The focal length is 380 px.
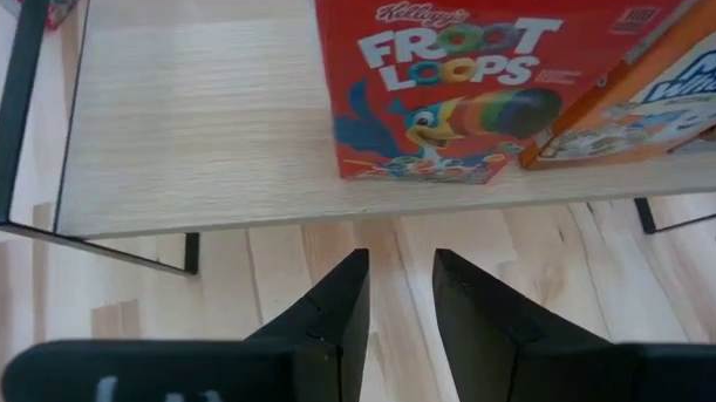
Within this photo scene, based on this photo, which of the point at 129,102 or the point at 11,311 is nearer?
the point at 129,102

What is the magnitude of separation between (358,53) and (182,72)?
0.146 metres

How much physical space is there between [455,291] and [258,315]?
0.843 feet

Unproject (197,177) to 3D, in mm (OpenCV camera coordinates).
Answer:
(-76, -11, 181)

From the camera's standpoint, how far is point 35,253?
0.325 meters

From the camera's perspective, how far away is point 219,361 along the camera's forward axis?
34mm

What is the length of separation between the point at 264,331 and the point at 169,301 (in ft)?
0.957

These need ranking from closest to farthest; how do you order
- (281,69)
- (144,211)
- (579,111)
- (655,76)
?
(655,76)
(579,111)
(144,211)
(281,69)

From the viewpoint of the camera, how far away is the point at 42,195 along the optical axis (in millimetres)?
341

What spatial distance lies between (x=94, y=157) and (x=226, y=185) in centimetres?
6.8

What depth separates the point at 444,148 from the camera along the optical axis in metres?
0.144

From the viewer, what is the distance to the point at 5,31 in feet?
1.313

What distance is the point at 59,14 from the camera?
40.4 centimetres

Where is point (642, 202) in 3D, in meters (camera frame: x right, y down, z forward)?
(0.261, 0.001, 0.339)

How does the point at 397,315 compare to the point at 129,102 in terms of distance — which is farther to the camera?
the point at 397,315

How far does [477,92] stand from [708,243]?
14.34 inches

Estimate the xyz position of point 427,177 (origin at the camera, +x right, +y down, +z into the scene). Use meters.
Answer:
(0.032, -0.011, 0.176)

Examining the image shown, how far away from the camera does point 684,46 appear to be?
0.333ft

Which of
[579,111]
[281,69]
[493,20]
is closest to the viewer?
[493,20]

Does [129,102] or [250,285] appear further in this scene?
[250,285]

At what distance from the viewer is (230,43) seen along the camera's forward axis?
0.206 meters

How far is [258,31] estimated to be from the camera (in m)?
0.208

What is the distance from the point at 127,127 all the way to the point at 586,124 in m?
0.208
